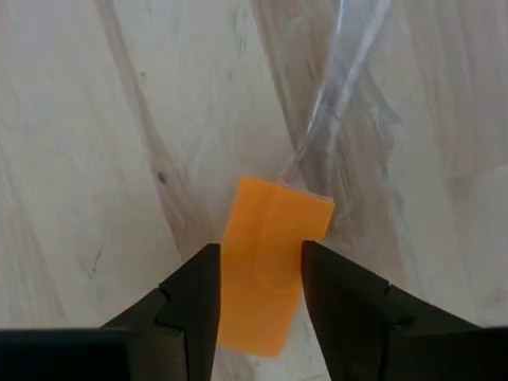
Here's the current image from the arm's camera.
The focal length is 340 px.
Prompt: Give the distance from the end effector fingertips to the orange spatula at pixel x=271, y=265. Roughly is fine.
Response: 7 millimeters

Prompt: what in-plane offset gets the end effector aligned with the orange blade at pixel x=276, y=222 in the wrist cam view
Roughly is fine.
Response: 6 millimeters to the right and 9 millimeters up

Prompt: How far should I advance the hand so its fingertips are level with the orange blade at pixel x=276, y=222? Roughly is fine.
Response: 5 millimeters

